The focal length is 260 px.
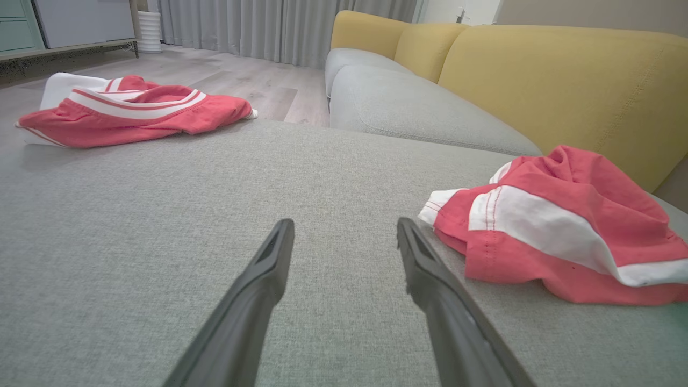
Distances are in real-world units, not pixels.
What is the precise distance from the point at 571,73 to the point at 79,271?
106.3cm

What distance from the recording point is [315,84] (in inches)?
98.53

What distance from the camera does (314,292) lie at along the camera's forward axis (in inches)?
6.73

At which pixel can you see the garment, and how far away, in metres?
(559,230), 0.191 metres

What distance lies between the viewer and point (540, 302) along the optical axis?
0.19m

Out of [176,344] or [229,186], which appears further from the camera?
[229,186]

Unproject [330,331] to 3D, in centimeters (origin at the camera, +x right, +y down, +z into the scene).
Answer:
(-0.9, 7.4, 15.4)

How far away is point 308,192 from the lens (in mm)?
250

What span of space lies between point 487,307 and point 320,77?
3113 mm

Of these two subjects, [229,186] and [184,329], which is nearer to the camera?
[184,329]

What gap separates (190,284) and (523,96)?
109.0 cm

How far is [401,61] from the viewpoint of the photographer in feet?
7.48

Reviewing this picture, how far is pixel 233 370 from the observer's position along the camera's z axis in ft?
0.18

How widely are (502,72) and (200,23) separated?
3.56 m

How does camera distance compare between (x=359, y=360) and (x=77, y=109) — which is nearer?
(x=359, y=360)

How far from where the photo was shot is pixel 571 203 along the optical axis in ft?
0.63

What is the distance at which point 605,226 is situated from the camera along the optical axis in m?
0.23

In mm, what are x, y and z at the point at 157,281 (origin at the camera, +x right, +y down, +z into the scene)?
(-116, 46, 158)
